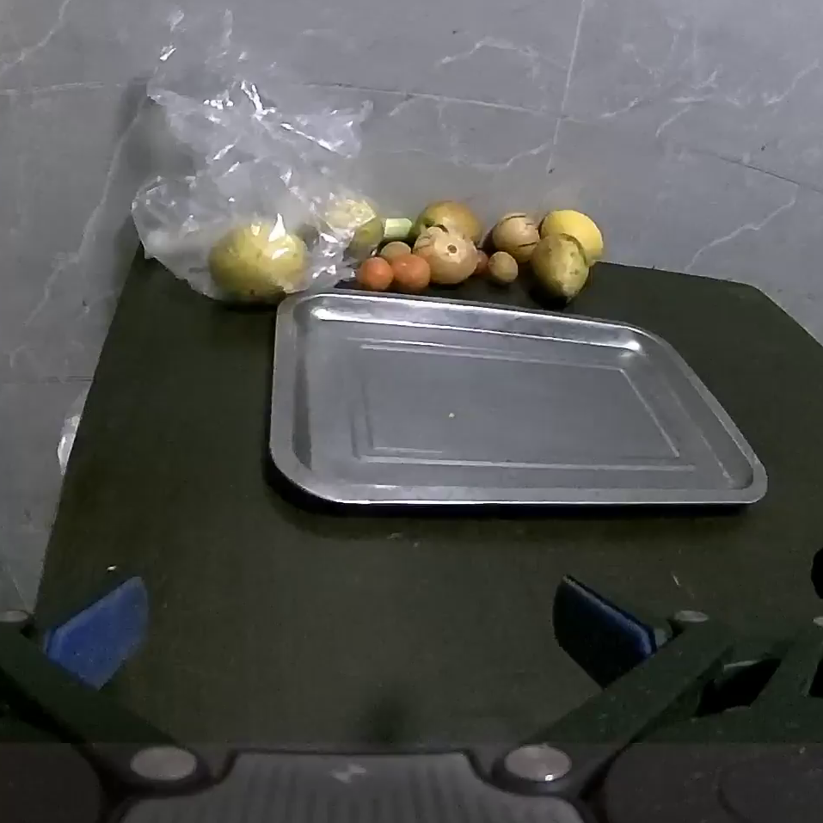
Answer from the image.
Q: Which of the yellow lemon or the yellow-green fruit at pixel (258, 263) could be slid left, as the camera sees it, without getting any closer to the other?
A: the yellow-green fruit
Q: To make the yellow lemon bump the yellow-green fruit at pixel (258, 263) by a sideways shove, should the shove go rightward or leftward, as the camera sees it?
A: leftward
